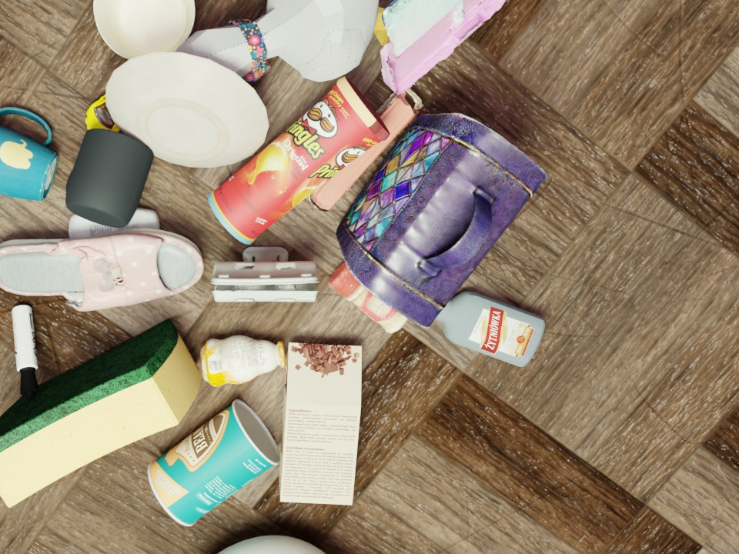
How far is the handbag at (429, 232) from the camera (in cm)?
79.4
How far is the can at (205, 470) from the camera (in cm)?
92.9
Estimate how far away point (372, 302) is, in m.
0.890
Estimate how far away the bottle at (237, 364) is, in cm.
91.8
